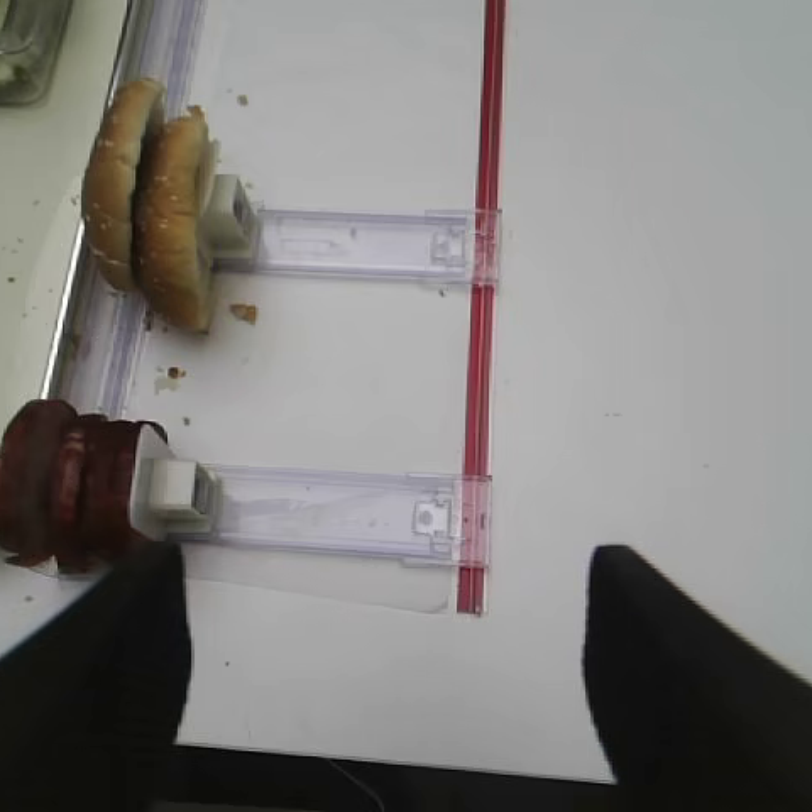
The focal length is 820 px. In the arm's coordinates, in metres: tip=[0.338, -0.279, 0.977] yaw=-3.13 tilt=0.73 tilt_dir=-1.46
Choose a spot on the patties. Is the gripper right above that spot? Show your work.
Patties: at (63, 482)
Going straight down, the gripper lands at: (430, 654)
Offset right in the picture ≈ -0.129 m
Offset up in the picture ≈ 0.058 m
Picture right, in the arm's axes = (cos(yaw), sin(yaw)) = (cos(-3.13), sin(-3.13)) = (-1.000, -0.012)
Picture up, in the arm's axes = (-sin(yaw), cos(yaw)) = (0.012, -1.000)
Move = offset right × picture right + offset up × picture up = -0.129 × (-1.000, -0.012) + 0.058 × (0.012, -1.000) = (0.130, -0.056) m
Target = tip + move = (0.338, -0.279) + (0.130, -0.056) = (0.468, -0.335) m
Length of the move = √(0.130² + (-0.056)²) = 0.142 m
Lined up (within 0.02 m)? 0.142 ≥ 0.02, so no
